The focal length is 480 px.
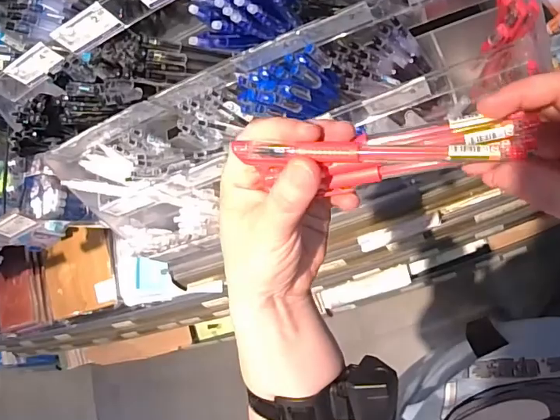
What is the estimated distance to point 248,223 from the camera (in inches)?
10.66

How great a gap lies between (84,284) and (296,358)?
0.90 metres

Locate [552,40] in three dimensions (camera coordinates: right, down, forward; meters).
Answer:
(0.260, -0.160, 0.389)

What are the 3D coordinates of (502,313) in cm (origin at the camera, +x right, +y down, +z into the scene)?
(63.4, 32.4, 128.6)

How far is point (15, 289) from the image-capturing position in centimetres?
111.2

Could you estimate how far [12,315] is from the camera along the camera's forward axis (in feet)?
3.65

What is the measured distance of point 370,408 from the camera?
12.58 inches

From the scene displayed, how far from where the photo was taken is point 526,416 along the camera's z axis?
1.012 ft

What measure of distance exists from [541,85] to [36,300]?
1197mm

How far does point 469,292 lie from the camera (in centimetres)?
133.7

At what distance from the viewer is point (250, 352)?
325mm

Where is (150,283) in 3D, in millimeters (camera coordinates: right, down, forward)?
(-268, 156, 964)

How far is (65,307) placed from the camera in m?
1.09

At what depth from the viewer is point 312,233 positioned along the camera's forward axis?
29.9cm
